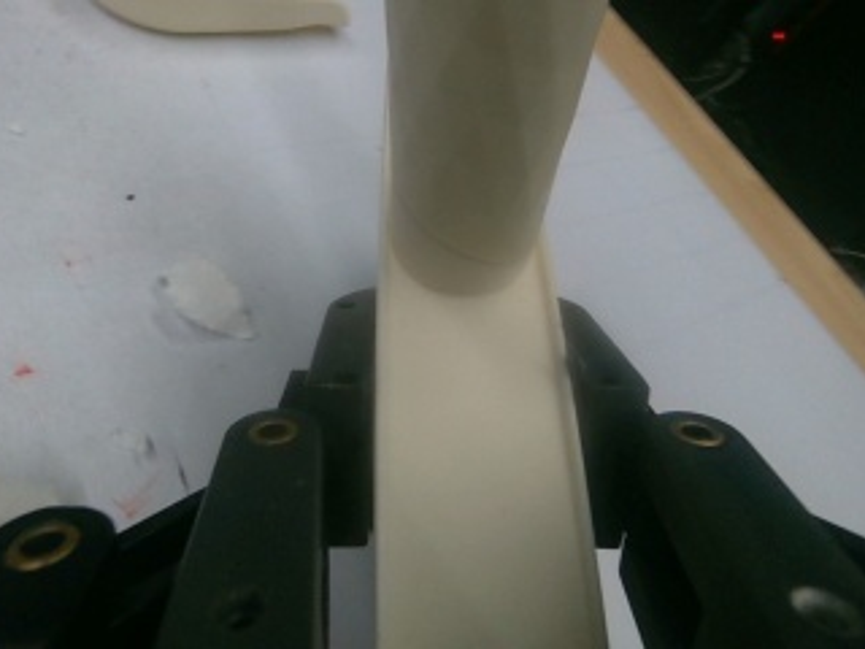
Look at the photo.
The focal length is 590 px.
Could you estimate how far the lone scrap is from the camera?
[A] 87 millimeters
[B] 44 millimeters
[C] 172 millimeters
[C]
How long would the lone scrap be if I held it up to a ruler?
[A] 8 millimeters
[B] 15 millimeters
[C] 29 millimeters
[D] 56 millimeters
[C]
